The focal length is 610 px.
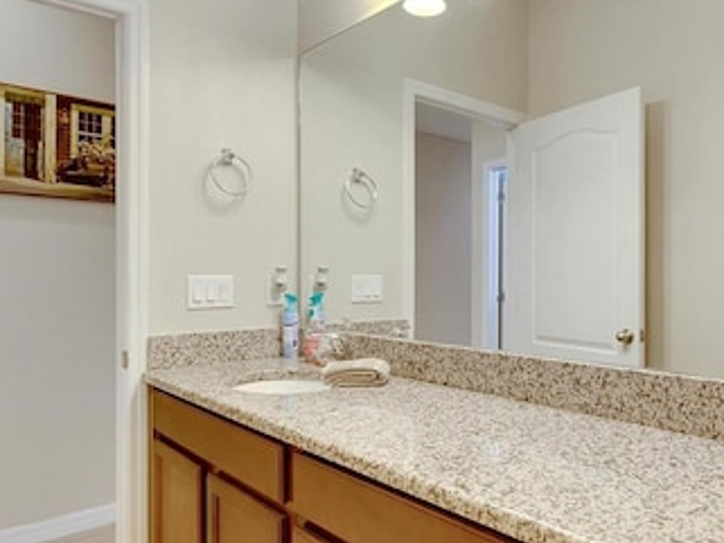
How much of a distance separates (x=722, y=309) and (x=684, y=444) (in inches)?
10.7

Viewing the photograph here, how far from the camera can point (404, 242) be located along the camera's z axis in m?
1.99

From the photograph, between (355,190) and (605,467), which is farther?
(355,190)

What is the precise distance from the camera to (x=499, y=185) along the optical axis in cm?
165

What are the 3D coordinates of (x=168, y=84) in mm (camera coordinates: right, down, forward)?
(-596, -593, 2039)

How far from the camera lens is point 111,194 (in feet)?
10.0

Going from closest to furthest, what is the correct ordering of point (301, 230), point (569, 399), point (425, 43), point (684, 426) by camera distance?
point (684, 426), point (569, 399), point (425, 43), point (301, 230)

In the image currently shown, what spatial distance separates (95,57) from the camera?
9.95ft

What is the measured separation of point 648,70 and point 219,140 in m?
1.40

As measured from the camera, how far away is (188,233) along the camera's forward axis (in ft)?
6.79

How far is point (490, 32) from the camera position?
165cm

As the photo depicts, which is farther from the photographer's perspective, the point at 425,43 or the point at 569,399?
the point at 425,43

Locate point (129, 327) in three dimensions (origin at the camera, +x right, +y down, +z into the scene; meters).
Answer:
(-0.69, 0.17, 1.98)

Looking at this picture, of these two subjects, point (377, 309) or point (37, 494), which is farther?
point (37, 494)

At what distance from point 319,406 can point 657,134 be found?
0.97 m

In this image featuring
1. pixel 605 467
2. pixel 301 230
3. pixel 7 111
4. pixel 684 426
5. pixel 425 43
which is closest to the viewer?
pixel 605 467

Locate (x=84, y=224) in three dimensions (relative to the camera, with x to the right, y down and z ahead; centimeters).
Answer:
(-124, -22, 301)

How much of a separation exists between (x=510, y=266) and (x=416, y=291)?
0.41 metres

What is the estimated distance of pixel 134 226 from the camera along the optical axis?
1973 millimetres

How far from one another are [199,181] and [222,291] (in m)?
0.37

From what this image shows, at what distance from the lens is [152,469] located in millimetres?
1996

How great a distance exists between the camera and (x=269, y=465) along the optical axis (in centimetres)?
134

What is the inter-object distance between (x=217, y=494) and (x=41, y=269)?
179 cm
